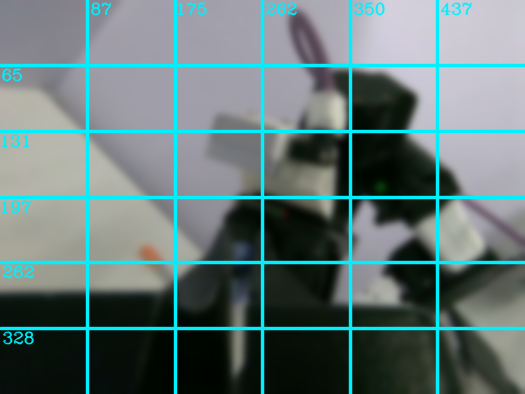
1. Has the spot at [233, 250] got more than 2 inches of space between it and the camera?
yes
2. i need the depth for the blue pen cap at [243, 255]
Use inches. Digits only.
4.4
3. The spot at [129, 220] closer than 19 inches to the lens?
no
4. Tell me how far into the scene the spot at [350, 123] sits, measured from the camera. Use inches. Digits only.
8.3
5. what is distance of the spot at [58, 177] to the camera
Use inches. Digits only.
23.2
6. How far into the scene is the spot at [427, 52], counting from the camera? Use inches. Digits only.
26.1
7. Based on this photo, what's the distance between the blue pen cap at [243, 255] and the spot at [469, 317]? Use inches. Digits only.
40.3
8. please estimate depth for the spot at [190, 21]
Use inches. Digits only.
27.6
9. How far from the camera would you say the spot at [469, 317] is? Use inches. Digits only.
35.0
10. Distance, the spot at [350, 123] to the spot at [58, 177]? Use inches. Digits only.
22.7
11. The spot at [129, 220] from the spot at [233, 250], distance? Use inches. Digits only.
23.9
